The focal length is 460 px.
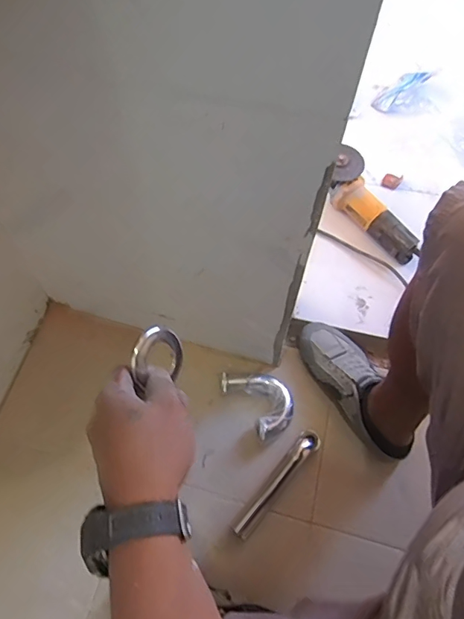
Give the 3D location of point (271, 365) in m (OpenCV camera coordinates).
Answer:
(0.074, 0.106, 0.869)

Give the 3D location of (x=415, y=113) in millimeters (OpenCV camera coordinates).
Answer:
(446, -478, 1135)

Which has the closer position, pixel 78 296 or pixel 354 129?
pixel 78 296

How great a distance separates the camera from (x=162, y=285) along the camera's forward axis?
2.445ft

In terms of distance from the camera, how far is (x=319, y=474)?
79.5 cm

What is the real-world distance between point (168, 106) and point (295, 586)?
0.696 metres

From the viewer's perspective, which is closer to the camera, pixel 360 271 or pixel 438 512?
pixel 438 512

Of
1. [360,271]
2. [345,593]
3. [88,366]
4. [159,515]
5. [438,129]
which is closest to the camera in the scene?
[159,515]

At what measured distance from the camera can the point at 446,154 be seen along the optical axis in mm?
1098

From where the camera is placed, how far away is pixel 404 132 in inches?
44.69

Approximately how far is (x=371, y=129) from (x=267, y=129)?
0.856 metres

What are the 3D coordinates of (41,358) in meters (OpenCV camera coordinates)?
(-0.362, 0.093, 0.848)

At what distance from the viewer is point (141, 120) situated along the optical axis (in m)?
0.442

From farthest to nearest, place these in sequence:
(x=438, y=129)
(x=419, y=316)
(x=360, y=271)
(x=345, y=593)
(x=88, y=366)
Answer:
(x=438, y=129)
(x=360, y=271)
(x=88, y=366)
(x=345, y=593)
(x=419, y=316)

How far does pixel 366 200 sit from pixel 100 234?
1.838 ft

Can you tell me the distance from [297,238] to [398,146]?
750mm

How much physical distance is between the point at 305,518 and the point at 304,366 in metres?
0.266

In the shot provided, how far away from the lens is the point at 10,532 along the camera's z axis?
2.385 feet

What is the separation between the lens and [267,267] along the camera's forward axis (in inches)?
23.84

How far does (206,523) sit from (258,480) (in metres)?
0.113

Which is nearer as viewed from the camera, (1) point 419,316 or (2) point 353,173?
(1) point 419,316

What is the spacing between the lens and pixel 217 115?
41.5cm

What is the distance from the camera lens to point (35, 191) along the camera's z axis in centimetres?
58.3
